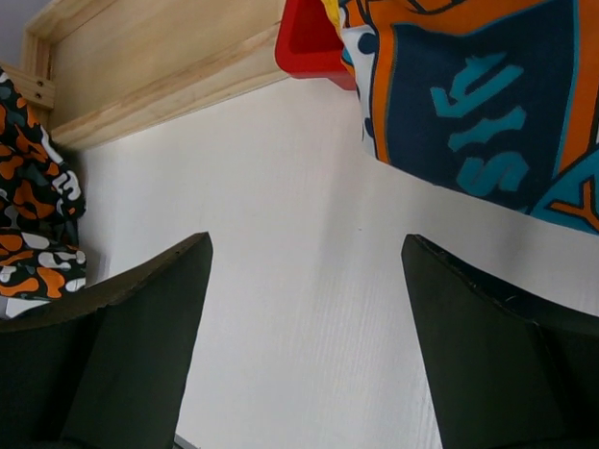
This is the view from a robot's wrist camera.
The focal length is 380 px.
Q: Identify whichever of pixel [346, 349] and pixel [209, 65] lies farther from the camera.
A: pixel [209, 65]
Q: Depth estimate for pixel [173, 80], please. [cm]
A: 38.0
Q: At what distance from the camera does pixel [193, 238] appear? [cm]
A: 14.6
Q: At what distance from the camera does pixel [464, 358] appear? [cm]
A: 9.7
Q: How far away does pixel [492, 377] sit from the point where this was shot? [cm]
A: 8.2
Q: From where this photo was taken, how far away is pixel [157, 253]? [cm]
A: 45.5
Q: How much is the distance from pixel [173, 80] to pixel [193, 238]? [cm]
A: 29.0
